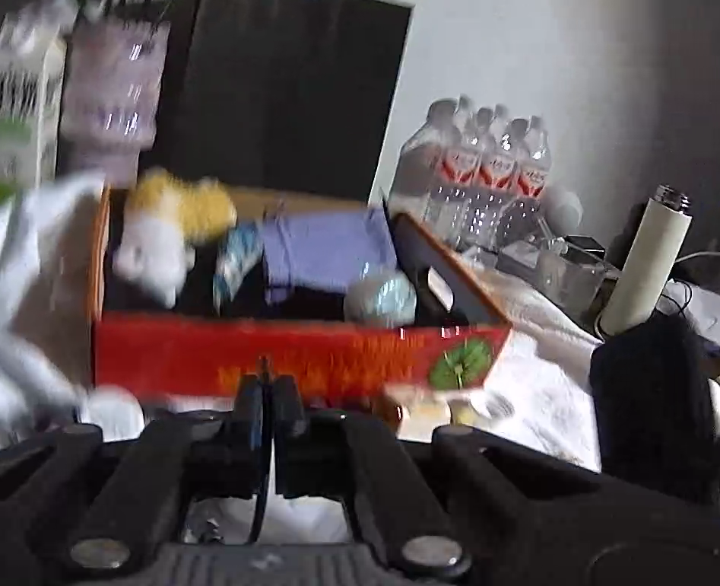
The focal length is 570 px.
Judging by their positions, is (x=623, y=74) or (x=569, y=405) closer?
(x=569, y=405)

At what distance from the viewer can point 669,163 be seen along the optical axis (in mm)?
910

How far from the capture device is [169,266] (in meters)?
0.431

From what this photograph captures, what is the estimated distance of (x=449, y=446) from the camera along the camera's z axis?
9.4cm

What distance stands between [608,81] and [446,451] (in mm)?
892

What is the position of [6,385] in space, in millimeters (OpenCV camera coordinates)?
(-238, 68, 331)

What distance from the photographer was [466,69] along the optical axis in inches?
29.67

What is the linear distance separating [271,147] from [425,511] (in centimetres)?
61.7

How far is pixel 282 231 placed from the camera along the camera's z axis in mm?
547

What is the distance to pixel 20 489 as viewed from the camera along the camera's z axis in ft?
0.222

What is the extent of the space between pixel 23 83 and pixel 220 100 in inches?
8.81

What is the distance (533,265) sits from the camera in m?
0.681

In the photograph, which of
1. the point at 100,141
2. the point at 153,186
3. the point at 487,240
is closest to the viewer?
the point at 153,186

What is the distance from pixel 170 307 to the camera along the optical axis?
419 millimetres

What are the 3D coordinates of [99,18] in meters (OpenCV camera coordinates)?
(-0.280, -0.303, 0.527)

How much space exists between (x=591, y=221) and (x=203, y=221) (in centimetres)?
70.3

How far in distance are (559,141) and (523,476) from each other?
849 mm

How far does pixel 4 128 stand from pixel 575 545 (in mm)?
631

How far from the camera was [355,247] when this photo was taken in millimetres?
562

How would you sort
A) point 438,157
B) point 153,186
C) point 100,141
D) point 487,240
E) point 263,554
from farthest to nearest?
point 487,240 > point 438,157 > point 100,141 > point 153,186 > point 263,554

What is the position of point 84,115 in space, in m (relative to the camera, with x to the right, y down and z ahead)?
(-0.307, -0.200, 0.565)

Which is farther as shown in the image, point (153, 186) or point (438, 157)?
point (438, 157)

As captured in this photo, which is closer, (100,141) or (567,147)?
(100,141)
